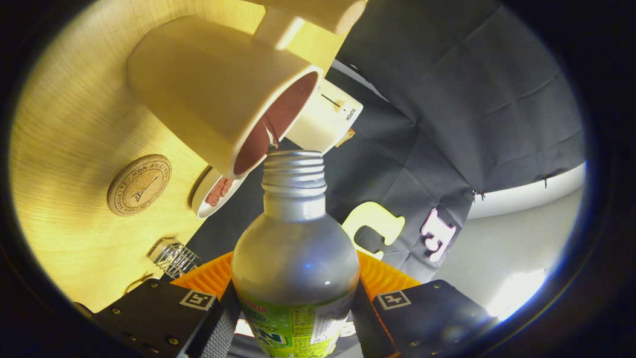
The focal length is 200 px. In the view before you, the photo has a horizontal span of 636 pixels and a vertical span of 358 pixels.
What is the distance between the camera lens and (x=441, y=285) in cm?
7.1

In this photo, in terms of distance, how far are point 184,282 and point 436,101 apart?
3.356ft

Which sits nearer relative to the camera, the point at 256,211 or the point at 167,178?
the point at 167,178

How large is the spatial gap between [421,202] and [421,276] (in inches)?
20.09

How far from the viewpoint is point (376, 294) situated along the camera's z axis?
0.257ft

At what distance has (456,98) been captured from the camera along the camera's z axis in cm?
65.0

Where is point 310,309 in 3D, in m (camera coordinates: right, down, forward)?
(-0.001, 0.069, 0.073)

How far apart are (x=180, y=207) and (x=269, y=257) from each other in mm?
319

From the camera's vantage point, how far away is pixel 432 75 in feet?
2.053

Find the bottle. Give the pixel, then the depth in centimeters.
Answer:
(295, 260), 7.6 centimeters

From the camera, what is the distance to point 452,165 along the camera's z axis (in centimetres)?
101.5

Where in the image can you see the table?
(69, 126)

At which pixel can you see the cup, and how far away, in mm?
(220, 87), 55 mm

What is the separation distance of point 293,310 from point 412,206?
0.939m

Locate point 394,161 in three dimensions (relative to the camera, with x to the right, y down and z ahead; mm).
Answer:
(351, -90, 861)

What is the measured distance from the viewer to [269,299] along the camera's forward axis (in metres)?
0.072

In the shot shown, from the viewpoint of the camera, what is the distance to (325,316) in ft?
0.251

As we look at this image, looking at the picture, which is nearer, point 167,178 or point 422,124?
point 167,178

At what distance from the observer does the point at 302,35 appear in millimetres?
246

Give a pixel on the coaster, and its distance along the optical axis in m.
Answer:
[138,184], 0.144 m

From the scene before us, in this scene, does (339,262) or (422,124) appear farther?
(422,124)
